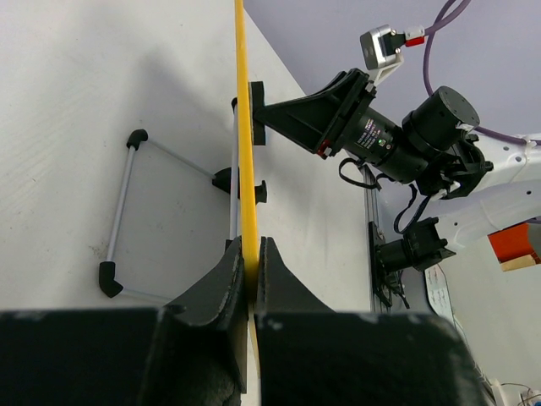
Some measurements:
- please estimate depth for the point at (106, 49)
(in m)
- It's about 0.325 meters away.
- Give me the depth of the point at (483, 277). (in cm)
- Estimated at 131.6 centimeters.
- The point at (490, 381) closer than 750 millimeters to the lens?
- nope
